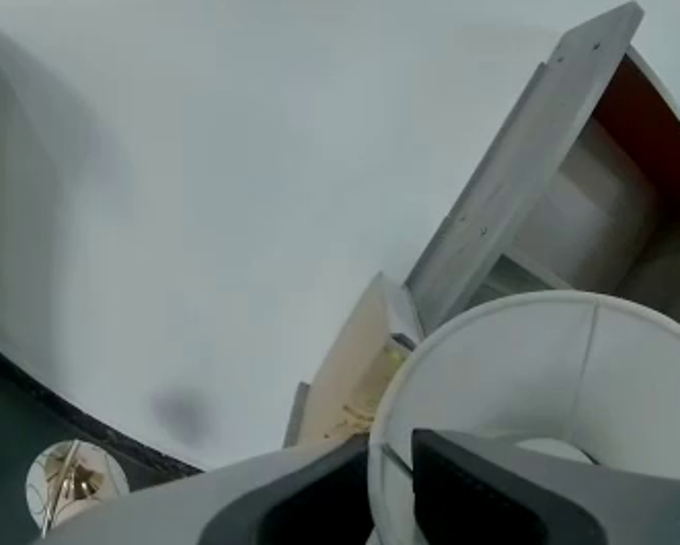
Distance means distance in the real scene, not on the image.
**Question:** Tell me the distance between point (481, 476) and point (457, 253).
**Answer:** 26 centimeters

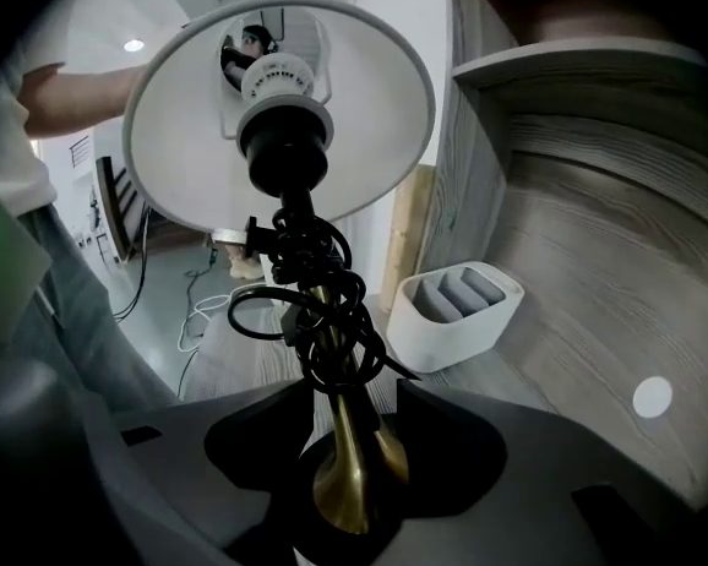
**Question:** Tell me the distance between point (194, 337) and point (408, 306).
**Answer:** 103 centimeters

